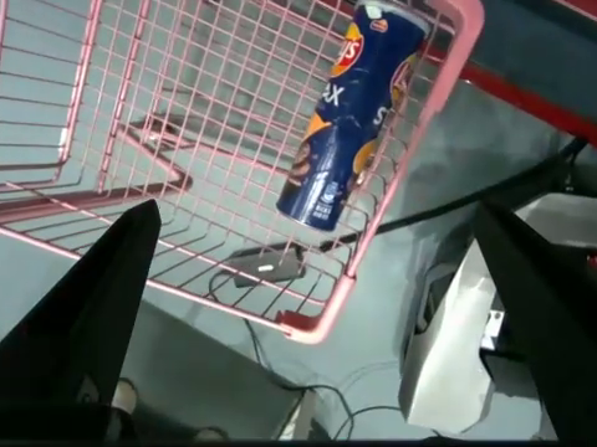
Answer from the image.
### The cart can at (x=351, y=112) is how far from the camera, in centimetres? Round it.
It's about 38 centimetres away.

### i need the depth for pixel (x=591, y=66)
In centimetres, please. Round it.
It's about 83 centimetres away.

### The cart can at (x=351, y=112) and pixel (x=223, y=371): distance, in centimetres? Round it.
About 100 centimetres, straight-line.

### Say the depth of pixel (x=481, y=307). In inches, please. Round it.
Estimated at 34 inches.

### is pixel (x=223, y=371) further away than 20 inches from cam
Yes

